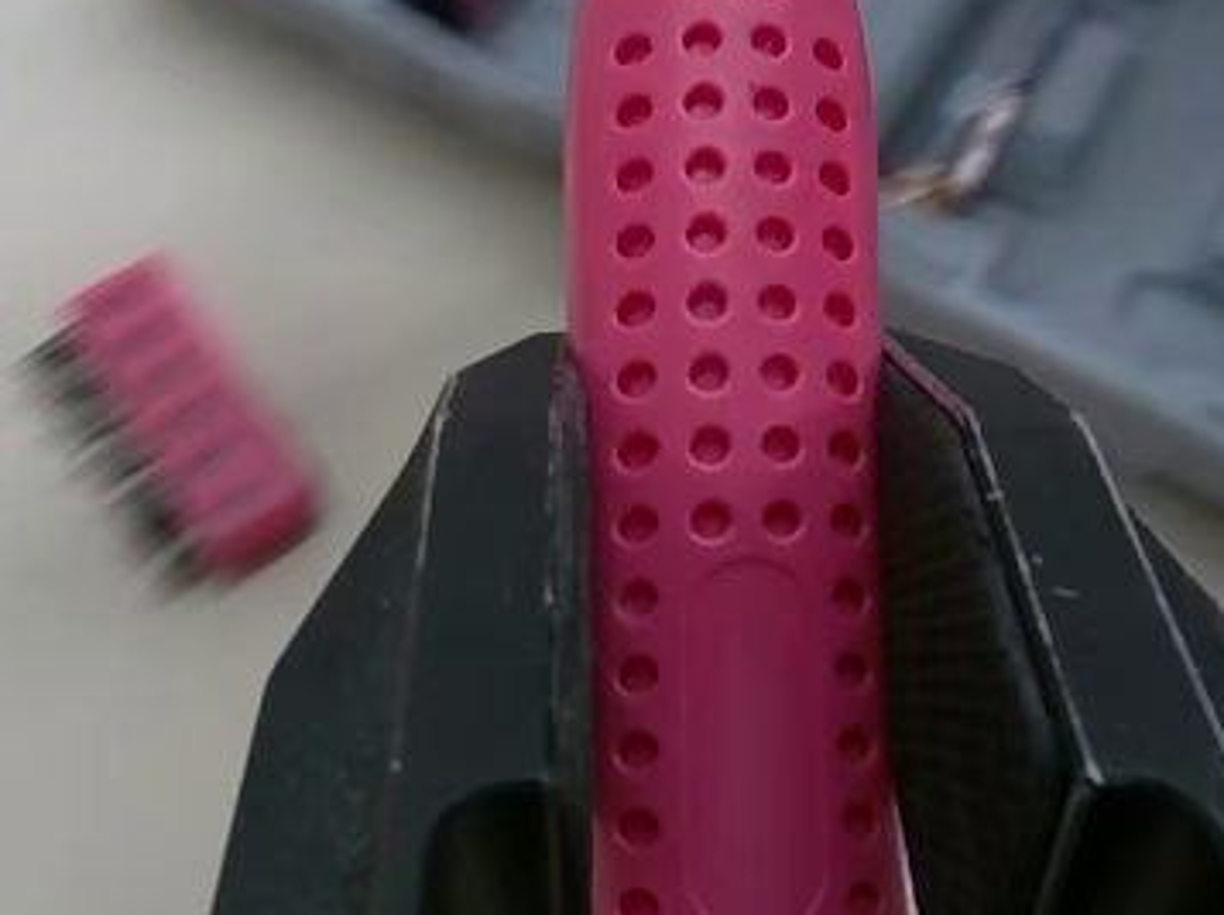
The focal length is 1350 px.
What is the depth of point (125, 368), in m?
0.202
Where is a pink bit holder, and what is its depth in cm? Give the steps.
Pixel: (176, 412)
Opposite edges: (97, 479), (246, 380)
Size in the image = √((246 - 97)² + (479 - 380)²) = 179 px
Physical size ≈ 2.6 cm
Distance from the camera = focal length × physical size / size in the image = 1350 × 2.6 / 179 = 19.6 cm
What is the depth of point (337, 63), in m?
0.234
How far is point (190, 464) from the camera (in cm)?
19.4
